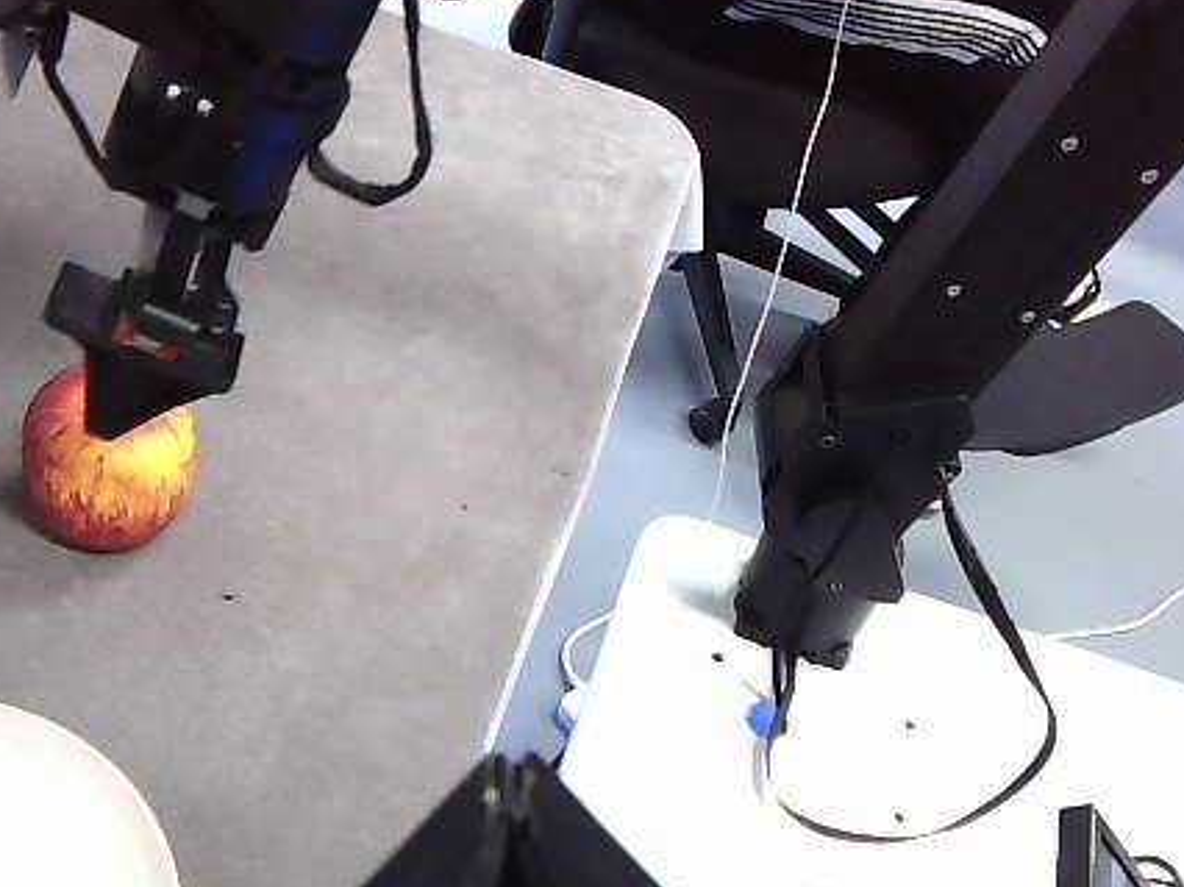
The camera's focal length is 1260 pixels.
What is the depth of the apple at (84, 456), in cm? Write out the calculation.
Actual size ~ 6.8 cm
Endpoints: (24, 432), (183, 497)
Size in the image = sqrt((183 - 24)**2 + (497 - 432)**2) = 172 px
Distance = focal length * actual size / size in the image = 1260 * 6.8 / 172 = 49.8 cm
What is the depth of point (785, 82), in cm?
156.3
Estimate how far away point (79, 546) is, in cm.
55.6
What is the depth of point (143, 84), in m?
0.390
